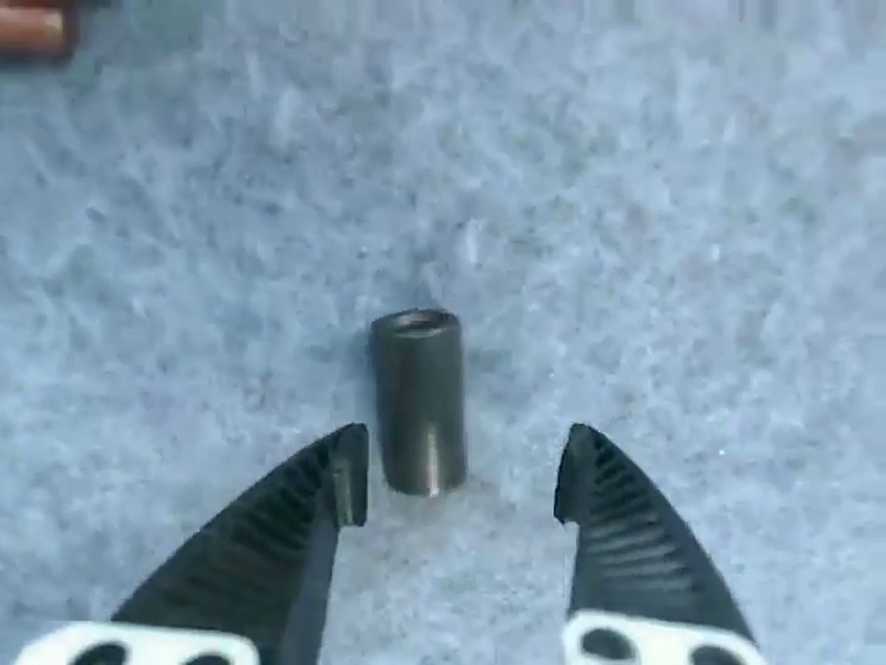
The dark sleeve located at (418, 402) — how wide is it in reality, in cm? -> 1.8 centimetres
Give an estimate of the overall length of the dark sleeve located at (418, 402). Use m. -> 0.038 metres
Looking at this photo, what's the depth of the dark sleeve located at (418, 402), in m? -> 0.126 metres
